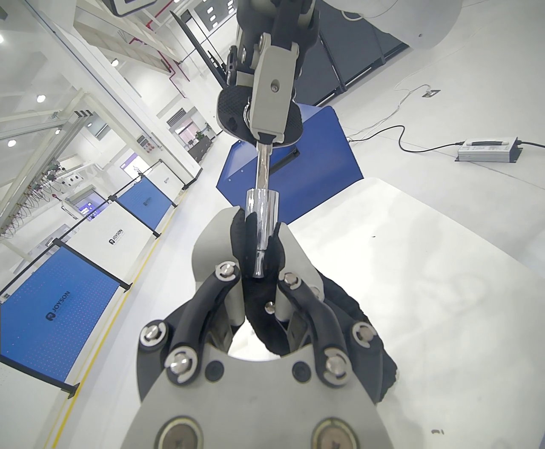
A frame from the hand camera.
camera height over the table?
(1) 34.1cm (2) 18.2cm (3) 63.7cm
(1) 34.1cm
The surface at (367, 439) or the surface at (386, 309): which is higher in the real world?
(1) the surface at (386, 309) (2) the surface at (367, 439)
(2) the surface at (367, 439)
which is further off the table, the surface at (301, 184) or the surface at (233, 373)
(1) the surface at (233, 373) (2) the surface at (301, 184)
(1) the surface at (233, 373)
